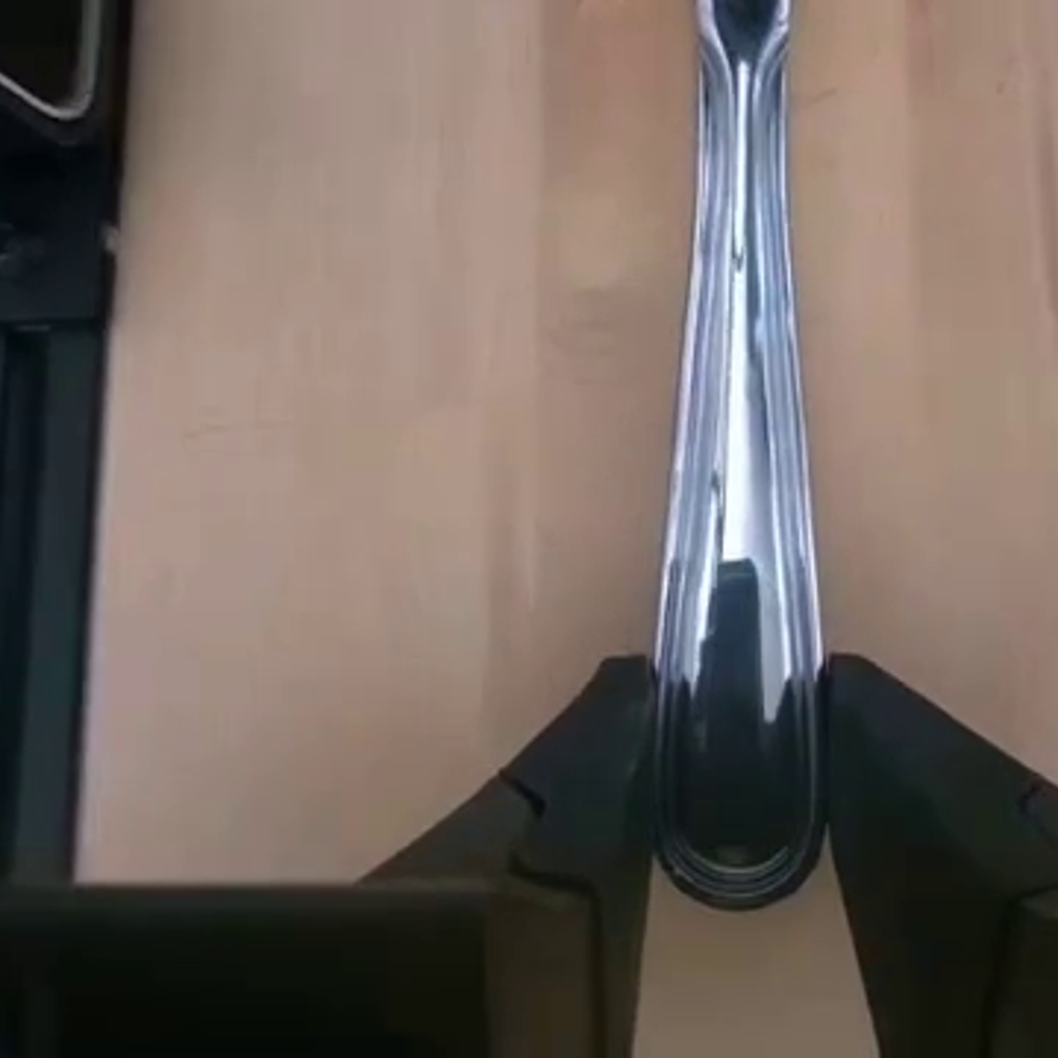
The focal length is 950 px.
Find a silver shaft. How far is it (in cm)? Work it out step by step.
Location: (739, 603)
Endpoints: (674, 454), (803, 454)
Size in pixels = 803 - 674 = 129 px
Actual size ≈ 1.4 cm
Distance = focal length * actual size / size in pixels = 950 * 1.4 / 129 = 10.3 cm
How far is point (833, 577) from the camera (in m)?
0.10
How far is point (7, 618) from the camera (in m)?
0.10
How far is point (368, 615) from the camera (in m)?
0.10
